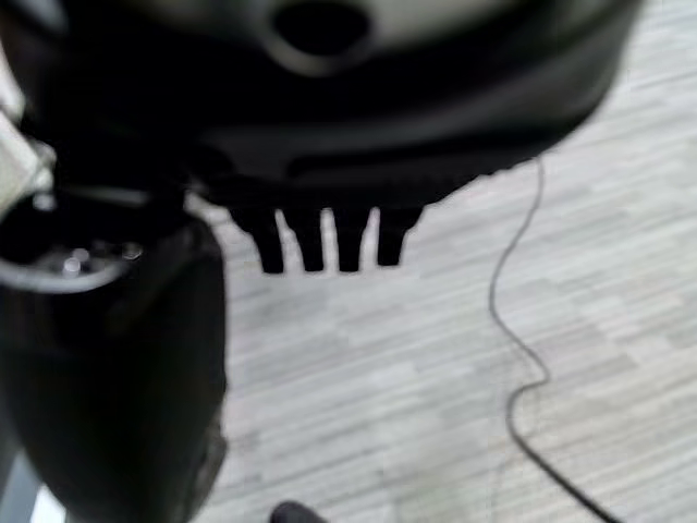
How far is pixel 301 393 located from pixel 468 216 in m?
0.58

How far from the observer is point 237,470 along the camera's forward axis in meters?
0.56

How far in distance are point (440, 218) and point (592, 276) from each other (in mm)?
346

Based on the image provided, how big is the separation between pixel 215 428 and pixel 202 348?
0.097ft

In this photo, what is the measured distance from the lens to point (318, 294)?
2.495 feet

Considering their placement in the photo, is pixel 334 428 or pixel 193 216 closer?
pixel 193 216

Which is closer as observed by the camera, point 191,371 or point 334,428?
point 191,371

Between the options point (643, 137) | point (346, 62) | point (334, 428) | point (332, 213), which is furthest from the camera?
point (643, 137)

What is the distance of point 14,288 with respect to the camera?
0.168ft

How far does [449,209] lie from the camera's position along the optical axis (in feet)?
2.78

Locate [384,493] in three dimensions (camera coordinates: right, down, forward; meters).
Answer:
(0.057, 0.334, 0.499)

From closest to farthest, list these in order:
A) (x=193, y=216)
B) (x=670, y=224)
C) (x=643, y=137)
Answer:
(x=193, y=216) → (x=670, y=224) → (x=643, y=137)

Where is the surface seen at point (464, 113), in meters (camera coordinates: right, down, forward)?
(0.019, -0.026, 0.053)

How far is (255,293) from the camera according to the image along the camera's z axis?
0.80m

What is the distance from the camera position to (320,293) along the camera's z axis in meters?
0.76

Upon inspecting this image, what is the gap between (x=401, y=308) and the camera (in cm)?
69.9

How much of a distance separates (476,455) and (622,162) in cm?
85.2

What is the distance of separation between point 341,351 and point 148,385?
61.1 cm

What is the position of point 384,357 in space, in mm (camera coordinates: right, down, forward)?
(72, 166, 635)

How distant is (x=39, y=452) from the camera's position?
0.204 ft

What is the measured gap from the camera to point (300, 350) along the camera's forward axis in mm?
679

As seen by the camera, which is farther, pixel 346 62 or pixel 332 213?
pixel 332 213
